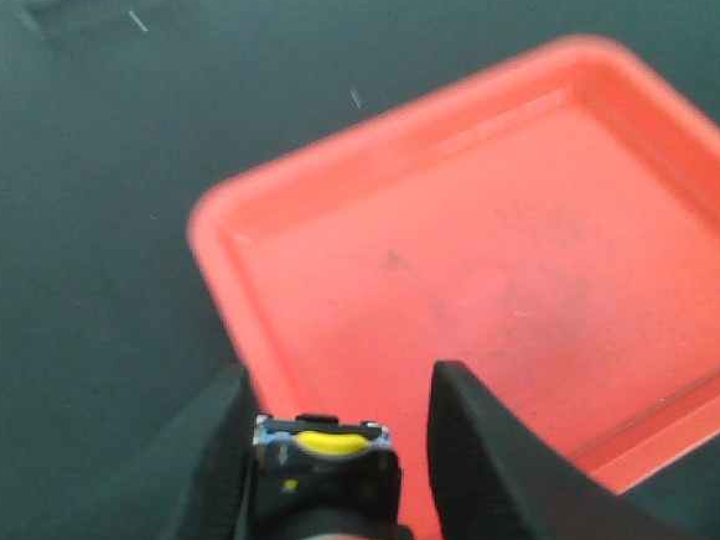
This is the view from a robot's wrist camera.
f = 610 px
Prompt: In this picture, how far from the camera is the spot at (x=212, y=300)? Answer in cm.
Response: Somewhere near 39.9 cm.

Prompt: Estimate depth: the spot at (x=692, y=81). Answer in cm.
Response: About 48.4 cm.

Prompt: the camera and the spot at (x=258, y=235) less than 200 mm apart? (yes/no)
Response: No

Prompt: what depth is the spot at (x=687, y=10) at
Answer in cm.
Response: Estimated at 52.9 cm.

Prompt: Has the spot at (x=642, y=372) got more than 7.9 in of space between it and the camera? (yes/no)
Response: Yes

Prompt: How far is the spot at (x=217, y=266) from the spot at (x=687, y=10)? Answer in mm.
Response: About 454 mm.

